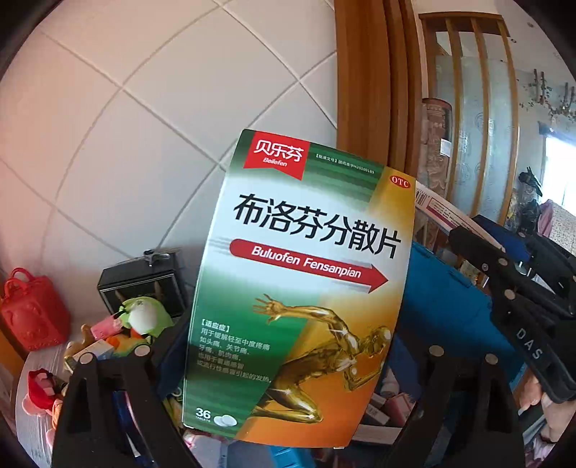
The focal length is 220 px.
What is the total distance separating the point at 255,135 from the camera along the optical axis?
0.275 feet

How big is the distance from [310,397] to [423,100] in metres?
1.355

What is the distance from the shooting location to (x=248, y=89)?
1.809ft

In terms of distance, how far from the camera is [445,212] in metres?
0.125

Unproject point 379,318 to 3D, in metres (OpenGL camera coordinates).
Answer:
(0.038, -0.030, -0.081)

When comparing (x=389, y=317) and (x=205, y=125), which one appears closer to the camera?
(x=389, y=317)

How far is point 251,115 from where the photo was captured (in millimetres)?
597

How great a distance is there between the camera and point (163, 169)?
536 mm

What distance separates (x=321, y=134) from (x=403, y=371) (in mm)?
817

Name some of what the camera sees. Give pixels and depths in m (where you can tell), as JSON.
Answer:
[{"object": "red bag", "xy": [32, 310]}, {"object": "green plush toy", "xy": [144, 313], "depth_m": 0.381}, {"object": "black box", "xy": [144, 283], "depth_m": 0.502}]

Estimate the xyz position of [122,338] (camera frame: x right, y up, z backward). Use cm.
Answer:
(-40.9, -23.5, -40.0)

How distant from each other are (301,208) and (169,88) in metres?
0.646

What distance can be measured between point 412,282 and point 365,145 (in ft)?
1.753

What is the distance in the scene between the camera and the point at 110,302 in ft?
1.532

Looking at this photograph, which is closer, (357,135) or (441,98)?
(357,135)

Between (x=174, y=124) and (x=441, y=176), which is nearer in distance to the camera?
(x=174, y=124)

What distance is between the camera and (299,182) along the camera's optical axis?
8.3 cm

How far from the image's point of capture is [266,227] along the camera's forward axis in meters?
0.080
